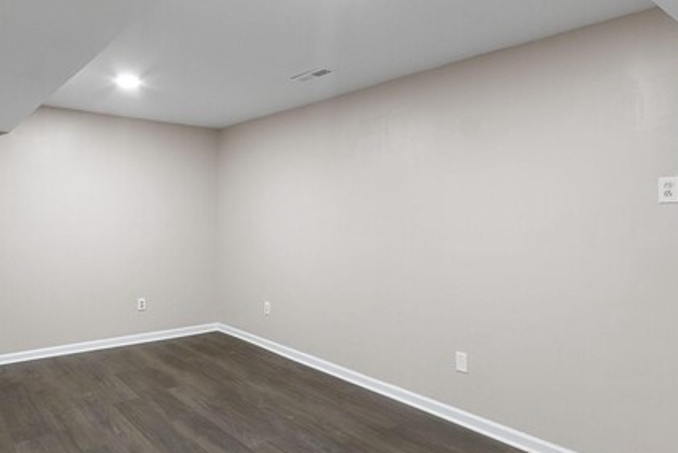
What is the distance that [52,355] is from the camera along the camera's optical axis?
166 inches

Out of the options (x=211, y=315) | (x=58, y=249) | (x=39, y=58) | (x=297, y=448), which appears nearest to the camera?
(x=39, y=58)

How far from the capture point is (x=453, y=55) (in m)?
3.09

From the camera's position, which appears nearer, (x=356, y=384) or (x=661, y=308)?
(x=661, y=308)

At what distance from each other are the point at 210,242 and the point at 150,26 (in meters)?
3.27

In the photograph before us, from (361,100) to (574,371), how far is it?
2369mm

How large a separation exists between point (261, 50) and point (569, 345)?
242cm

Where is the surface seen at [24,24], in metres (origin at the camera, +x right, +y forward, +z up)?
(-1.33, 1.91, 0.85)

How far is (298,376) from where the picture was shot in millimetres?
4015

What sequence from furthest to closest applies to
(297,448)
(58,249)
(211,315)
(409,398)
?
1. (211,315)
2. (58,249)
3. (409,398)
4. (297,448)

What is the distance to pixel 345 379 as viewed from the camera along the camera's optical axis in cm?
396

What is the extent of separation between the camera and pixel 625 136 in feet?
8.47

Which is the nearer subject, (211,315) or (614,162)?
(614,162)

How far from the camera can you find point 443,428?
3.13 metres

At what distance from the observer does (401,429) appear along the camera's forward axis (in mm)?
3082

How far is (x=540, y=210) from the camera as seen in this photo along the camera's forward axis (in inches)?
113

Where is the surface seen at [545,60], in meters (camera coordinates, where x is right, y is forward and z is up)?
(1.13, 2.87, 0.92)

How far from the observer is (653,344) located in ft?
8.17

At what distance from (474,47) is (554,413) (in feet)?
7.00

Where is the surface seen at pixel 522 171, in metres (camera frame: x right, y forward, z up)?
(1.05, 2.95, 0.31)

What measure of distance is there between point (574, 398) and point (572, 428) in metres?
0.16

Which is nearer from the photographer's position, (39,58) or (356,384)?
(39,58)

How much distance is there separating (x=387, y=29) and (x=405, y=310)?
6.25ft
